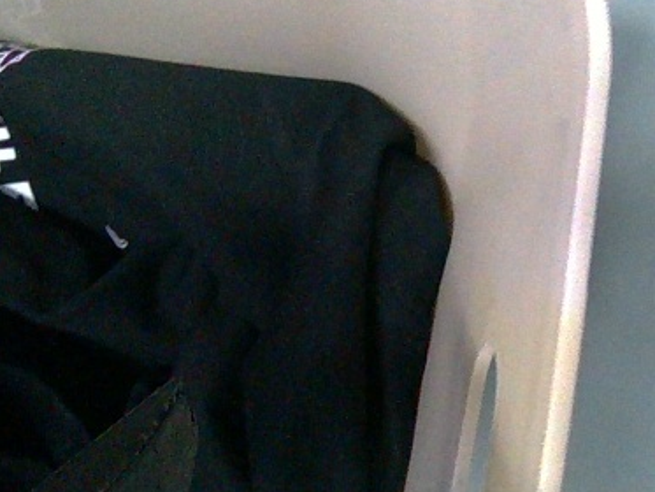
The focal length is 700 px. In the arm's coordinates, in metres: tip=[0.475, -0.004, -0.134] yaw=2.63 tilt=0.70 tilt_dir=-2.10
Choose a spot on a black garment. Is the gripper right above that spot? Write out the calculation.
Black garment: at (234, 234)
Where the gripper would land: (422, 376)
Error right in the image ~ -0.061 m
Error up in the image ~ 0.044 m
Image right, in the arm's axes = (cos(yaw), sin(yaw)) = (cos(2.63), sin(2.63)) = (-0.872, 0.490)
Image up, in the arm's axes = (-sin(yaw), cos(yaw)) = (-0.490, -0.872)
Move = error right * image right + error up * image up = -0.061 * (-0.872, 0.490) + 0.044 * (-0.490, -0.872) = (0.032, -0.068) m
Target = tip + move = (0.475, -0.004) + (0.032, -0.068) = (0.507, -0.072) m
Length of the move = sqrt(0.032**2 + (-0.068)**2) = 0.075 m
Lined up (within 0.02 m)? 0.075 >= 0.02, so no
